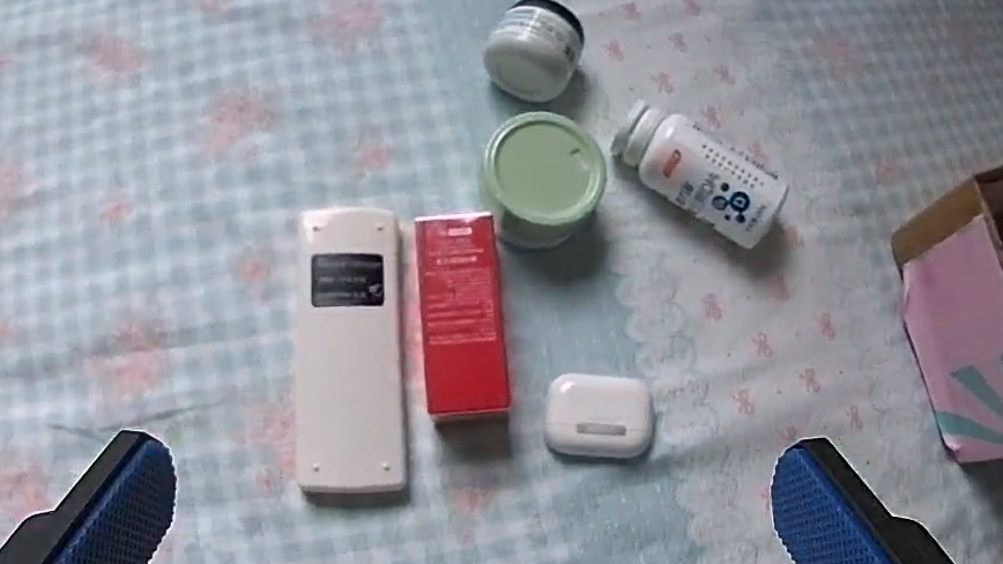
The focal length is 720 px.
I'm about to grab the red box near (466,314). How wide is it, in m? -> 0.043 m.
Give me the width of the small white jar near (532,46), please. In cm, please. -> 5.6 cm.
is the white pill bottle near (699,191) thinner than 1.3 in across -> No.
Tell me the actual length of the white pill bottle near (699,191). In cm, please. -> 10.7 cm.
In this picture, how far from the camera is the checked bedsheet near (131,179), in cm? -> 40.2 cm.
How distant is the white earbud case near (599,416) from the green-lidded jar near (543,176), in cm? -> 13.3 cm.
